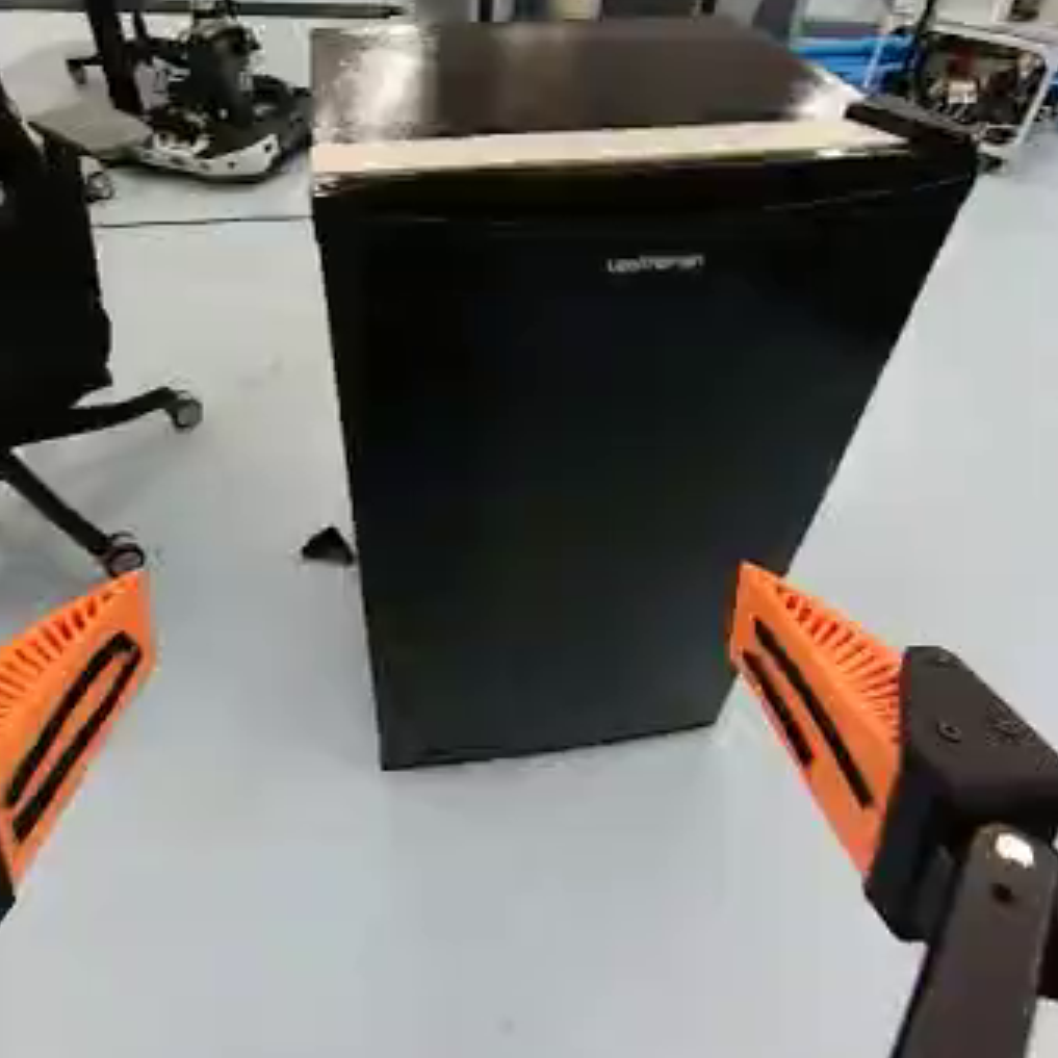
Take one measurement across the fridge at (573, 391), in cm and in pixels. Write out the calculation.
Physical size ≈ 44.7 cm
Endpoints: (335, 387), (868, 397)
Size in the image = √((868 - 335)² + (397 - 387)²) = 533 px
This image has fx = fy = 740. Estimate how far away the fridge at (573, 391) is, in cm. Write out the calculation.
Depth = focal length · physical size / size in the image = 740 · 44.7 / 533 = 62.1 cm
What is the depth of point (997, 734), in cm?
12.1
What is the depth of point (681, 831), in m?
0.91
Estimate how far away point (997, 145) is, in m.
2.41
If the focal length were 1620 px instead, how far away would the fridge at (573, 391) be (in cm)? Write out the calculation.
Depth = focal length · physical size / size in the image = 1620 · 44.7 / 533 = 135.9 cm
